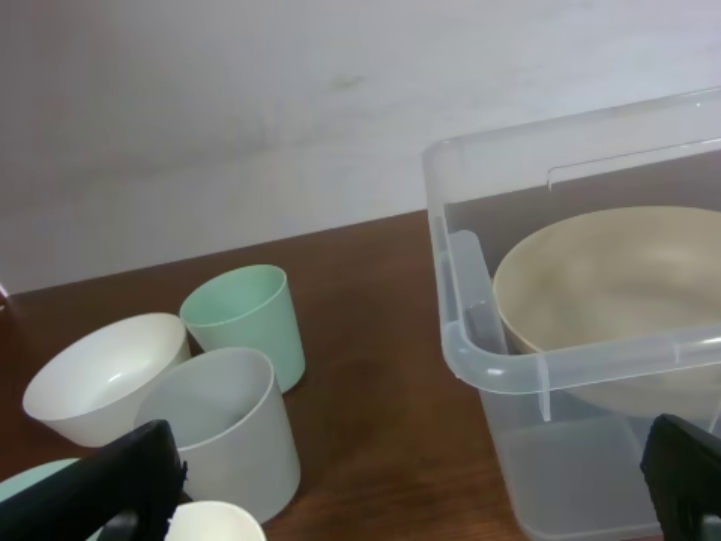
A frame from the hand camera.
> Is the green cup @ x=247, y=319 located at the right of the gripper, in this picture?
Nope.
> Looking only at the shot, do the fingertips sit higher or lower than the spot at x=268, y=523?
Higher.
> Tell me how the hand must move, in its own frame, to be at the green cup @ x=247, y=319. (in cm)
Left by 11.2 cm, down by 9.7 cm, forward by 20.2 cm.
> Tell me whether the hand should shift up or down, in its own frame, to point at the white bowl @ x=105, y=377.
Down.
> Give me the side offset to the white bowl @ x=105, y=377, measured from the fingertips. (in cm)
Left by 26.3 cm.
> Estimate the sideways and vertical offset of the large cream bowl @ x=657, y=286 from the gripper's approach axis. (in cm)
Right by 17.8 cm, down by 9.7 cm.
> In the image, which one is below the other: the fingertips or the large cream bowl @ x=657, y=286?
The fingertips.
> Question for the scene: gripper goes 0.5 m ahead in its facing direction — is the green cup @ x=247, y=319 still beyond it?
Nope.
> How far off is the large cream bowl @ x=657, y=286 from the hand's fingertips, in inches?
12.7 in.
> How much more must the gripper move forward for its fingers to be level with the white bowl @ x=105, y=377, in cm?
25.5 cm.
